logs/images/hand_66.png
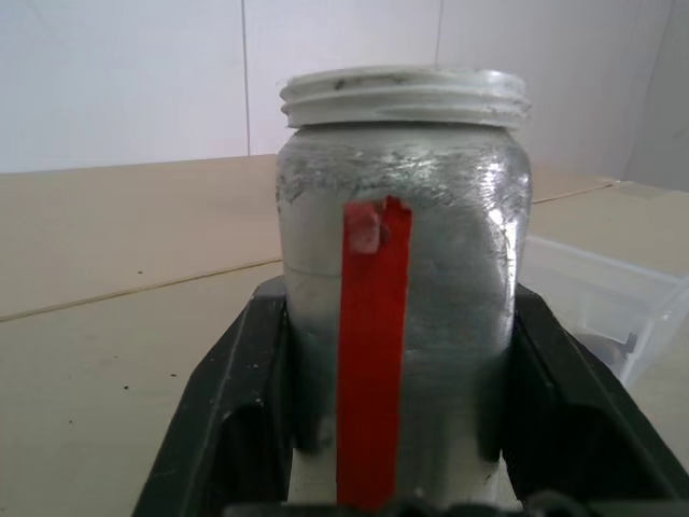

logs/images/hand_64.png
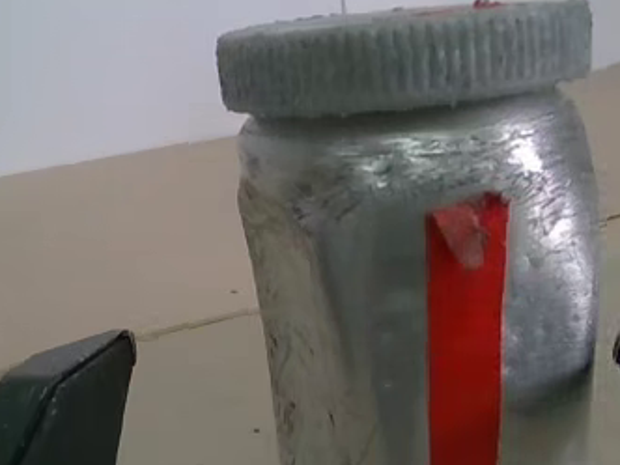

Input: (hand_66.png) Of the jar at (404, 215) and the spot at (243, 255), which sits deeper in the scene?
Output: spot at (243, 255)
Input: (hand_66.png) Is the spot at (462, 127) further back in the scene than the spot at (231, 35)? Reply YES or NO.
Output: NO.
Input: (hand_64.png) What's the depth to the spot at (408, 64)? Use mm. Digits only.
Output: 84
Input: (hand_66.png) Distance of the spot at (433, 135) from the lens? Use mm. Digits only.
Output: 61
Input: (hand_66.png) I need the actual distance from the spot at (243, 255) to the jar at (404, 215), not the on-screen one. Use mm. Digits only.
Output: 244
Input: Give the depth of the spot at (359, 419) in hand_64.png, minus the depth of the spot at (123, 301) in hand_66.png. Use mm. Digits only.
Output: -134
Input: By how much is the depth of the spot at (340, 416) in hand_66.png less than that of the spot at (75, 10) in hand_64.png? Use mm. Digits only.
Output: 561
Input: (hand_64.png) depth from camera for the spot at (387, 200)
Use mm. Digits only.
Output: 85
